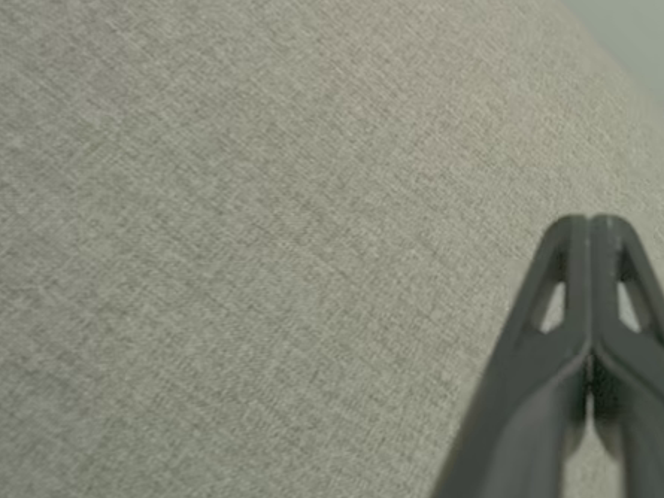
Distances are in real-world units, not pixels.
straight-line distance pixel (148, 48) to pixel (403, 367): 11 centimeters
foreground pick, pixel (285, 79) vs pixel (17, 193): Pixel (17, 193)
depth to pixel (148, 48): 22 centimeters
camera-nearest of pixel (473, 109) and pixel (15, 57): Pixel (15, 57)
nearest pick (pixel (403, 367), pixel (575, 60)): Pixel (403, 367)
Euclidean distance pixel (285, 79) to pixel (473, 109): 8 centimeters
